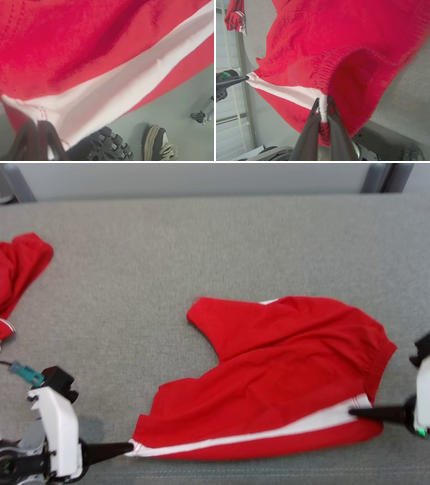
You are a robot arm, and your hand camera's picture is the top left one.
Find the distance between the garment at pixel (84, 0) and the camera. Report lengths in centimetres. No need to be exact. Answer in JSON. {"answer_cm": 19}
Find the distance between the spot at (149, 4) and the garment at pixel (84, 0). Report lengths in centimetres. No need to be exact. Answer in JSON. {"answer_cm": 6}
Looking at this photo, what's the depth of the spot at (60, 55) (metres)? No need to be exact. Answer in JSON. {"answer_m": 0.17}
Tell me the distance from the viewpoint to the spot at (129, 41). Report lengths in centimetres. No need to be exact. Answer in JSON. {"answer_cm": 20}
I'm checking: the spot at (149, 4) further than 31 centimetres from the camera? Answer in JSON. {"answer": false}
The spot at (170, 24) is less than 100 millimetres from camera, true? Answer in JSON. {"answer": false}
